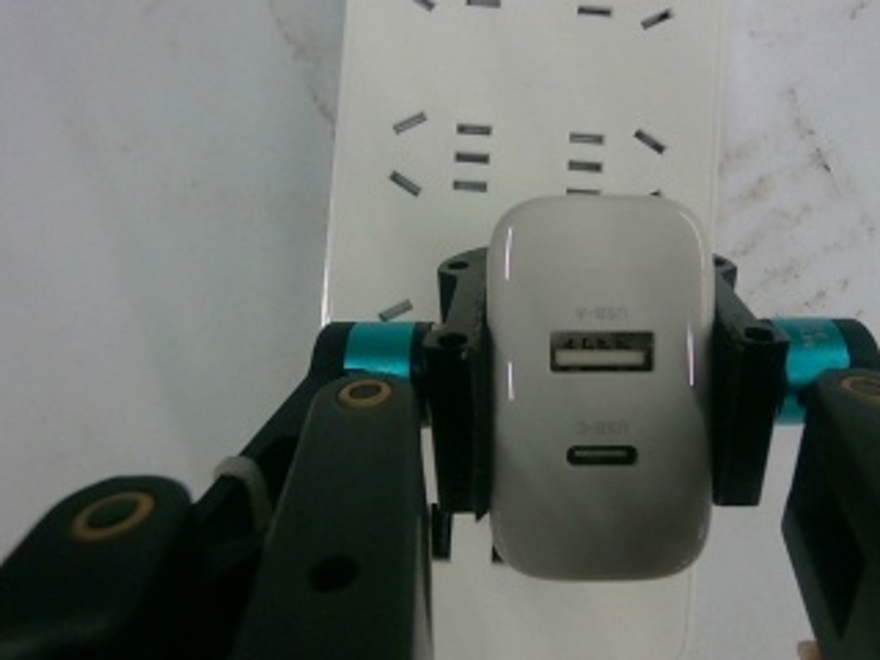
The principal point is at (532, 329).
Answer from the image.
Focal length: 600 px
Operator: How many millimetres is the charger from the camera along each axis? The axes are x right, y down, z forward; give signed x, y, z.
Robot: [10, -11, 92]
Operator: quick one: x, y, z of the power strip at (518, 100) from the camera in millimetres? axes x right, y down, z forward.
Robot: [-3, -51, 133]
